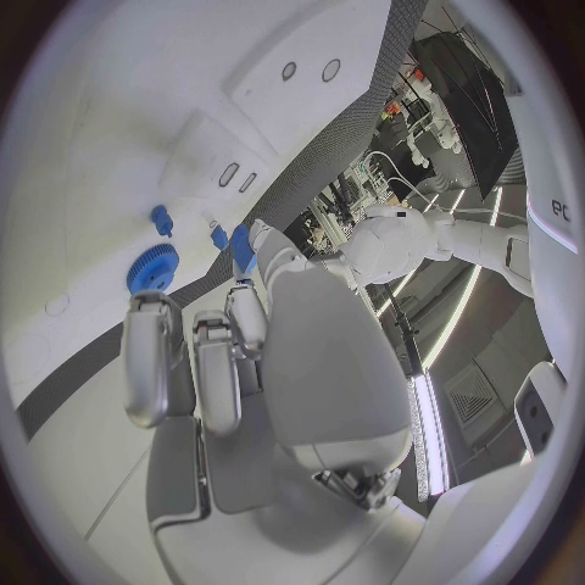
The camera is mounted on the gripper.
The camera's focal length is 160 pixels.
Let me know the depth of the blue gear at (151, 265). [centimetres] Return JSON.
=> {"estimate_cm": 12.6}
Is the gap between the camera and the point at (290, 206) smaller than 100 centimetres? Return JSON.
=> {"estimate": true}
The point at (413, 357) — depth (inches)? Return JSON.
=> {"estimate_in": 21.0}
